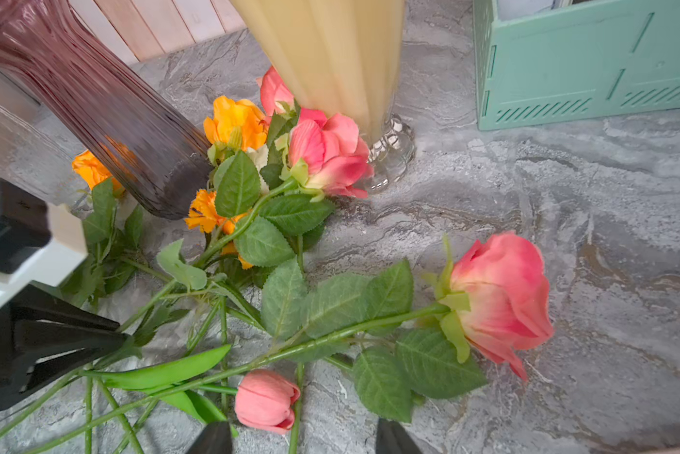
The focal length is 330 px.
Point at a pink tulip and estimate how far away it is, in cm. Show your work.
Pixel: (266, 400)
Endpoints: (237, 393), (292, 406)
Span in pixels = √((292 − 237)² + (406 − 393)²) = 57 px
True span ≈ 4.1 cm
Depth = focal length × true span / span in pixels = 330 × 4.1 / 57 = 23.7 cm
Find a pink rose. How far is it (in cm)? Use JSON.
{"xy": [499, 293], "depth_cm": 17.4}
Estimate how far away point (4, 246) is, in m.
0.156
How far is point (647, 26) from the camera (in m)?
0.197
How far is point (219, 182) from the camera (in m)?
0.251
